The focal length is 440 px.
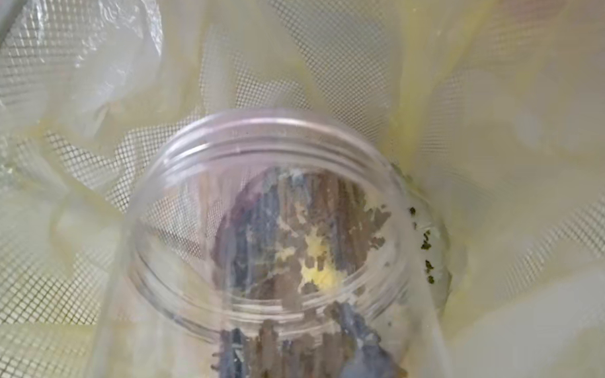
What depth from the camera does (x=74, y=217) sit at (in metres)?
0.208

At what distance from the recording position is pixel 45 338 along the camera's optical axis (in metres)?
0.178

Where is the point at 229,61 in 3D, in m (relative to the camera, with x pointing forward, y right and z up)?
(0.267, -0.044, 0.067)

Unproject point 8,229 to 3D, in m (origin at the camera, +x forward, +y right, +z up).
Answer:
(0.181, -0.126, -0.017)

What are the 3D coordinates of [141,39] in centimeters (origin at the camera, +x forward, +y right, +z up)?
(21.8, -7.8, 6.5)

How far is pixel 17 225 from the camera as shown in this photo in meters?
0.184

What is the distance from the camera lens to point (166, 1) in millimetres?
218

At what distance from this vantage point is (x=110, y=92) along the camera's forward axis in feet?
0.712

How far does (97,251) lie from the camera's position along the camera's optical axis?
217 mm

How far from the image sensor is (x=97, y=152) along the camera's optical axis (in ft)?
0.725

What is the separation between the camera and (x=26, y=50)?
19.3 cm

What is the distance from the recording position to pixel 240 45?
264 millimetres
